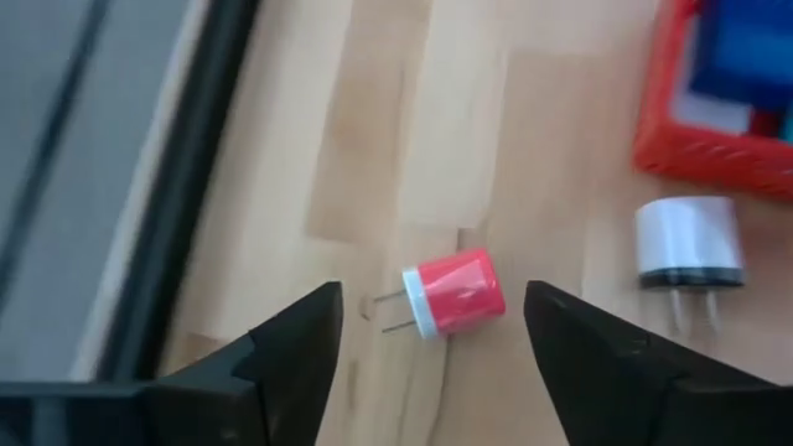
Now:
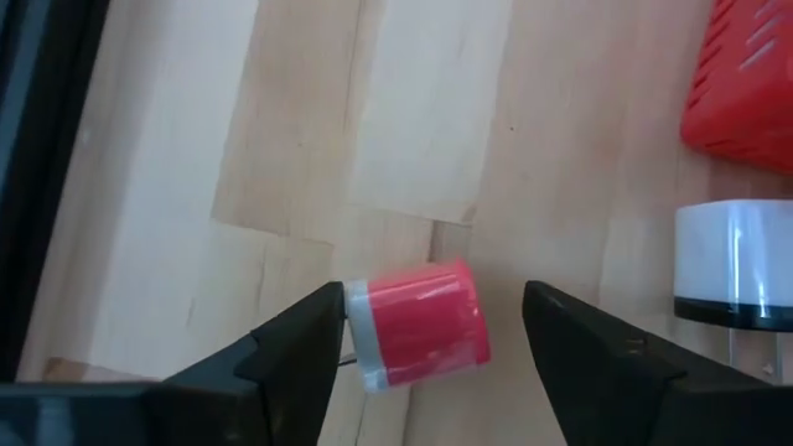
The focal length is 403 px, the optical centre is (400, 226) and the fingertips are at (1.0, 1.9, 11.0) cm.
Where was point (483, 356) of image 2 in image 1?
[500, 310]
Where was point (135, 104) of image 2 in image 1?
[250, 165]
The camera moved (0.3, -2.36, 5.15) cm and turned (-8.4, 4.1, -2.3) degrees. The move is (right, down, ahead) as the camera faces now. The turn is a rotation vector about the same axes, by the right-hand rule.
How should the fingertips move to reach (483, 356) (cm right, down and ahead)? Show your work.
Match in image 1: (500, 310)
Lens distortion: small
Corrected for the turn = (500, 310) rotated by (8.4, -4.1, 2.3) degrees = (466, 252)
Disparity in y = 252 - 356 = -104 px
Pixels from centre = 252 - 226 = 26 px
Depth = (focal length · move down - pixels from centre · move ahead) / disparity = (403 · (-2.36) - 26 · 5.15) / (-104) = (-951.08 - 133.9) / (-104) = -1084.98 / (-104) = 10.4 cm
Right of the camera = (x - centre x) · depth / focal length = (483 - 400) · 10.4 / 403 = 2.1 cm
Down from the camera = (y - centre y) · depth / focal length = (356 - 226) · 10.4 / 403 = 3.4 cm
Offset = (right, down, depth) - fingertips = (2.1, 3.4, 10.4) - (1.0, 1.9, 11.0) = (1.1, 1.5, -0.6) cm
Would closing now pinch that exact spot? maybe
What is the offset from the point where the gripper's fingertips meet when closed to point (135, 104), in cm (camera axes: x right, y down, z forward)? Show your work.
Match in image 1: (250, 165)
Lens distortion: small
Corrected for the turn = (250, 165) rotated by (8.4, -4.1, 2.3) degrees = (214, 93)
Disparity in x = 214 - 135 = 79 px
Pixels from centre = 214 - 400 = -186 px
Depth = (focal length · move right - pixels from centre · move ahead) / disparity = (403 · 0.3 - (-186) · 5.15) / 79 = (120.9 - (-957.9)) / 79 = 1078.8 / 79 = 13.7 cm
Right of the camera = (x - centre x) · depth / focal length = (135 - 400) · 13.7 / 403 = -9.0 cm
Down from the camera = (y - centre y) · depth / focal length = (104 - 226) · 13.7 / 403 = -4.1 cm
Offset = (right, down, depth) - fingertips = (-9.0, -4.1, 13.7) - (1.0, 1.9, 11.0) = (-10.0, -6.0, 2.7) cm
Would closing now pinch that exact spot? no
